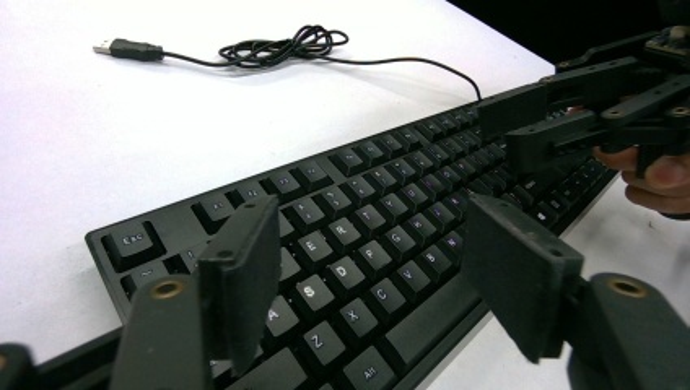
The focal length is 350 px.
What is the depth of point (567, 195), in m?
0.26
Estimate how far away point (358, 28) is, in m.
0.42
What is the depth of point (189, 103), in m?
0.25
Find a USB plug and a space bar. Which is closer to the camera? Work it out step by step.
USB plug: pixel (117, 47), depth ≈ 25.8 cm
Space bar: pixel (415, 335), depth ≈ 15.3 cm
Compare the depths: 15.3 < 25.8
Answer: space bar
